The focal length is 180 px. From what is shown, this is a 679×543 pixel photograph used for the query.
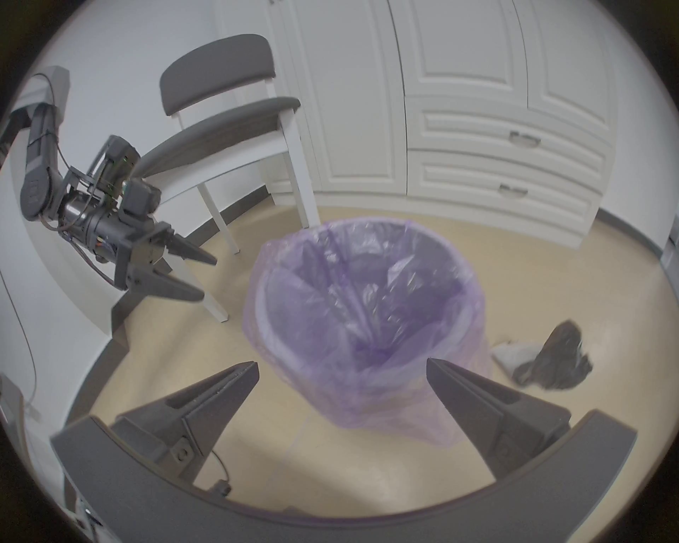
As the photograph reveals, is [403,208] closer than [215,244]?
Yes

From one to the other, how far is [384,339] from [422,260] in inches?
4.68

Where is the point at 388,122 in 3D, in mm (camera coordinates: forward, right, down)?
(519, 172, -520)

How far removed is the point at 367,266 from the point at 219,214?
2.151ft

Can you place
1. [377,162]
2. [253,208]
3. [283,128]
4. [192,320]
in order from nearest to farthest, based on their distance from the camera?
[283,128] < [192,320] < [377,162] < [253,208]

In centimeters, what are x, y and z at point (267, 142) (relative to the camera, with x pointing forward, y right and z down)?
(26.4, -12.3, -22.2)

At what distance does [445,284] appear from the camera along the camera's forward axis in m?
0.19

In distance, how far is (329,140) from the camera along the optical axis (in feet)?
2.15

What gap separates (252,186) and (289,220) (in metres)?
0.53

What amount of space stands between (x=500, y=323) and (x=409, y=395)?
396mm

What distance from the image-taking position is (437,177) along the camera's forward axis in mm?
580

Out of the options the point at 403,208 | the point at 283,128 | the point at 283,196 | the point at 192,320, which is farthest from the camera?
the point at 283,196

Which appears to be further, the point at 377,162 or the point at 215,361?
the point at 377,162

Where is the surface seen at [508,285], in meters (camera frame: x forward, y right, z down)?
(0.396, 0.470, 0.036)

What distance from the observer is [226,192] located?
966 millimetres

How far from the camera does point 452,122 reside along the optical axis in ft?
1.38

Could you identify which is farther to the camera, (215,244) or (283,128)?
(215,244)

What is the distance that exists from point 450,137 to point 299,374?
0.73 m

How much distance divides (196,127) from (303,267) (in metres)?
0.28

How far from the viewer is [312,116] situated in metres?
0.60

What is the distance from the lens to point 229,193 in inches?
38.85

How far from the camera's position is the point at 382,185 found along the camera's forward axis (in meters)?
0.71

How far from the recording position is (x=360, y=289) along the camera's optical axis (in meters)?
0.28
